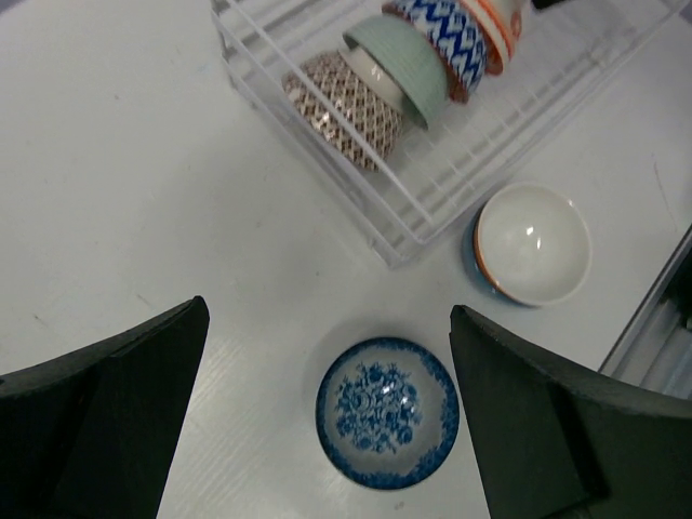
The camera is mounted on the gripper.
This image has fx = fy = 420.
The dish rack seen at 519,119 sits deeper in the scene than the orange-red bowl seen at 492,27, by 133 mm.
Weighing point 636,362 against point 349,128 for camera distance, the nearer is point 349,128.
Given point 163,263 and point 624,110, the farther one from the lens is point 624,110.
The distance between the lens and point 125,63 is 435 mm.
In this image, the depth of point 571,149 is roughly 492 mm.
